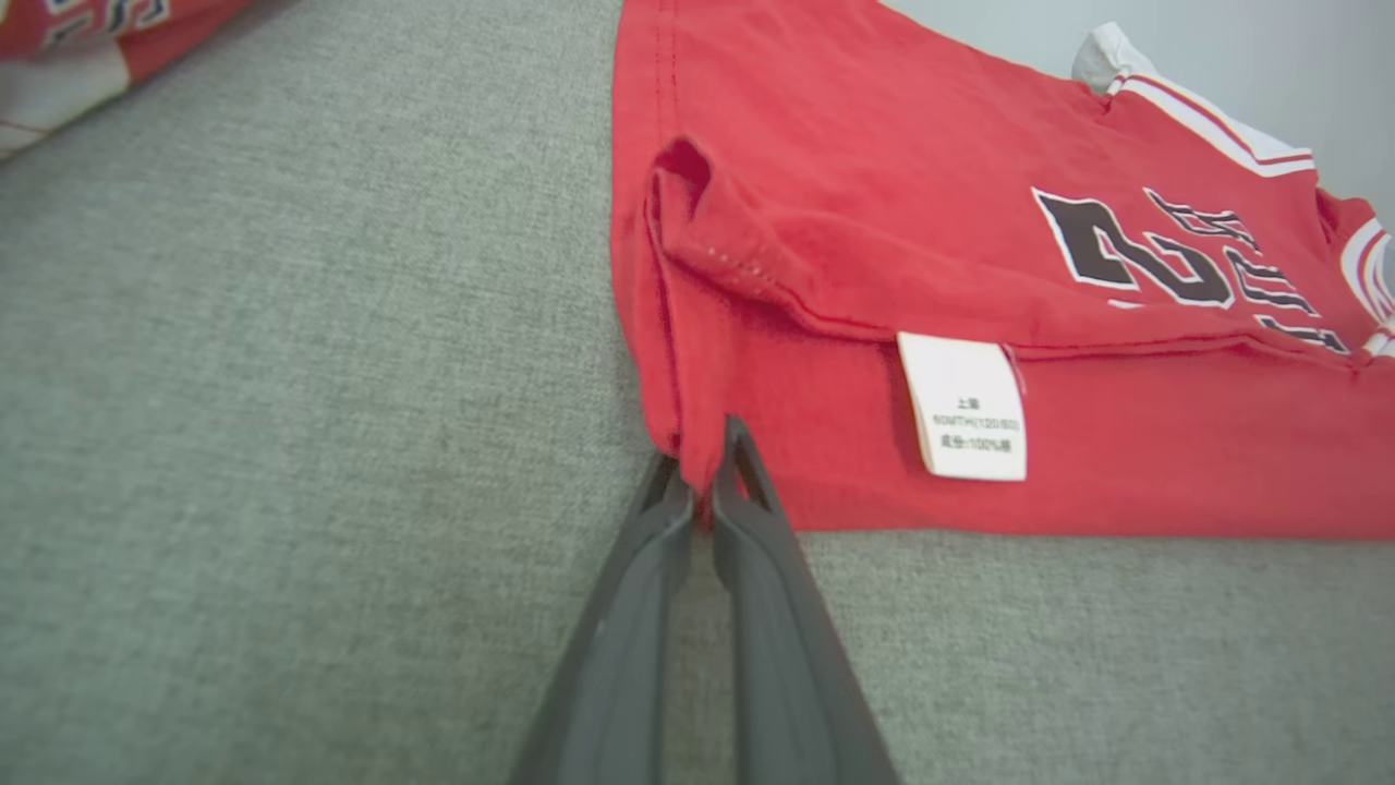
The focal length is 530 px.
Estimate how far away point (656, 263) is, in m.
0.105
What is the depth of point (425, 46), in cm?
13.1
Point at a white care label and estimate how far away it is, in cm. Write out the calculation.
Pixel: (961, 377)
Opposite edges: (952, 339), (982, 479)
Span in pixels = √((982 - 952)² + (479 - 339)²) = 143 px
Physical span ≈ 3.1 cm
Distance = focal length · physical span / span in pixels = 530 · 3.1 / 143 = 11.5 cm
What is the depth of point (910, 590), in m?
0.097
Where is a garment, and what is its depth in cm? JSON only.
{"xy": [878, 183], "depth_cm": 15.1}
